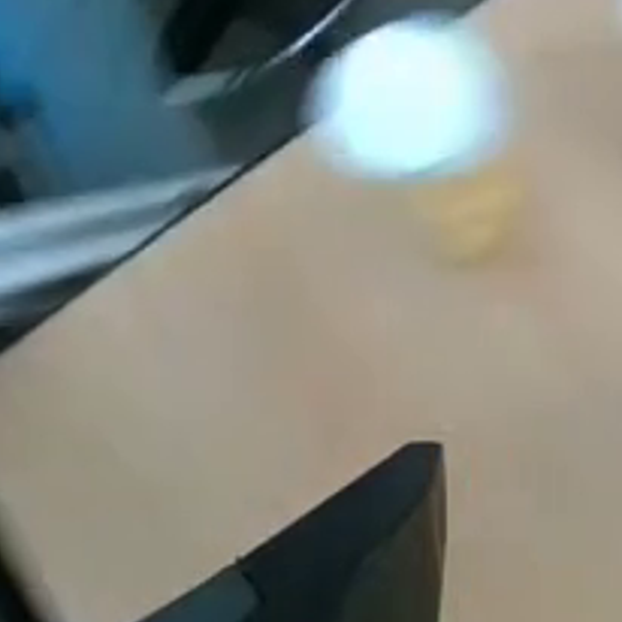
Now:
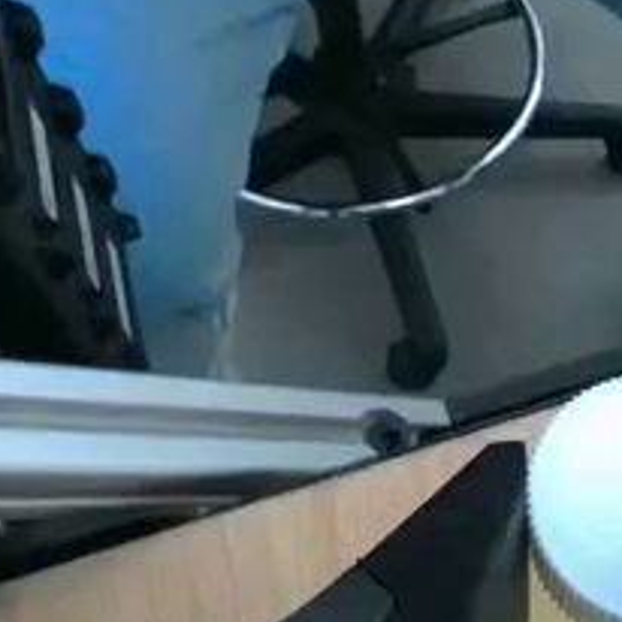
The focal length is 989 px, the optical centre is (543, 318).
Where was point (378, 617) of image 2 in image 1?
on the gripper
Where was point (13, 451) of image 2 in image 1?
out of view
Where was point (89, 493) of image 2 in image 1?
out of view
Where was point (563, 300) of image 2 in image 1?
hidden
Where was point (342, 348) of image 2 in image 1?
hidden
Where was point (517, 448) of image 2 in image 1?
moved
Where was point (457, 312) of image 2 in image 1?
hidden
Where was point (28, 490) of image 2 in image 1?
out of view
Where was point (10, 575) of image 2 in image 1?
out of view
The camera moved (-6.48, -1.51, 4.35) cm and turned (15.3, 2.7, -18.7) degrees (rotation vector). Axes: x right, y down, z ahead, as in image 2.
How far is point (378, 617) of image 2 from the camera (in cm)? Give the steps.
Same point in image 1: it moves with the camera, so can't triangulate
Depth by eye ≈ 6.7 cm
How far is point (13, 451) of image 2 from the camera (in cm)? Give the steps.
Same point in image 1: out of view, so can't triangulate
Depth by eye ≈ 14.6 cm
